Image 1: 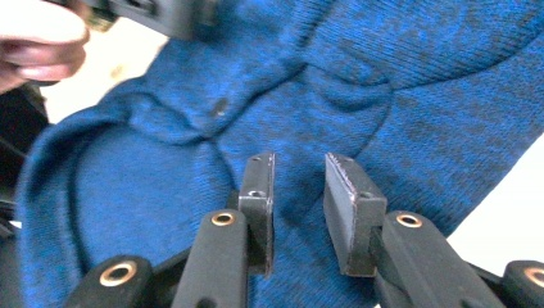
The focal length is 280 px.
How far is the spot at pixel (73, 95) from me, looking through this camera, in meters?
0.262 meters
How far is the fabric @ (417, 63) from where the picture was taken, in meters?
0.119 meters
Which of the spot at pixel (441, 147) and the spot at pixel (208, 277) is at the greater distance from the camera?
the spot at pixel (441, 147)
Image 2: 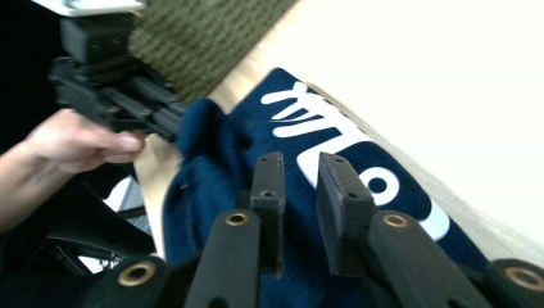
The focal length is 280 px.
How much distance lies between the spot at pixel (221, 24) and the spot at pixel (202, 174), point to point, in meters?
0.194 meters
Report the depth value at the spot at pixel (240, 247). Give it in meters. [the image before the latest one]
0.060 meters
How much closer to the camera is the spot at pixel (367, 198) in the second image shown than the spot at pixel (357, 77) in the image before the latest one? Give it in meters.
0.059 meters
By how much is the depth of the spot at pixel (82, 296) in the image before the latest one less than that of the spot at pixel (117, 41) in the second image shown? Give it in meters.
0.183 meters
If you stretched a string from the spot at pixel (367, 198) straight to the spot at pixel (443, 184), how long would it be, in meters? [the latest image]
0.115 meters
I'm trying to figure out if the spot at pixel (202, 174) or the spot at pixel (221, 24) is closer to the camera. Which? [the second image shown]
the spot at pixel (202, 174)
